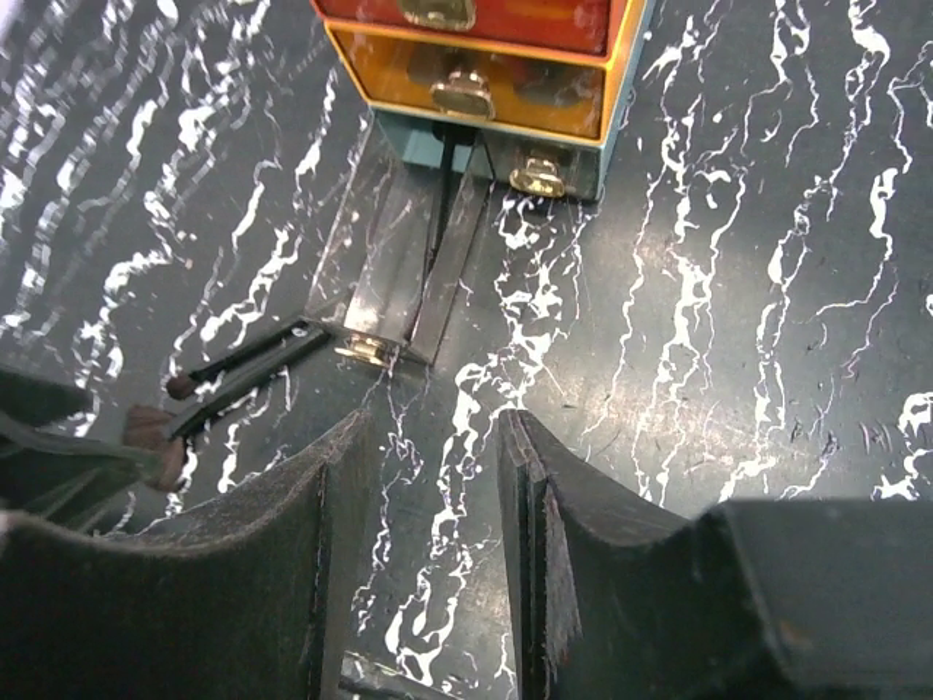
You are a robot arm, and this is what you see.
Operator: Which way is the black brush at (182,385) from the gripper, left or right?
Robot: left
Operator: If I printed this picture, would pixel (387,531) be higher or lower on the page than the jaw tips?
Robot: lower
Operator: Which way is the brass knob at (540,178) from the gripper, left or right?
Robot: right
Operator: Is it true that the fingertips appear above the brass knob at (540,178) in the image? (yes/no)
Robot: no
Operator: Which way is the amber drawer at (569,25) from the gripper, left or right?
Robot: right
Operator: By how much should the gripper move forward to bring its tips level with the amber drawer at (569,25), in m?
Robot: about 0.199 metres
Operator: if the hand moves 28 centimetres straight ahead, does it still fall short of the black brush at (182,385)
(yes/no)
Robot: no
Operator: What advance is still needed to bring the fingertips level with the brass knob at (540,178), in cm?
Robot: about 25.3 centimetres
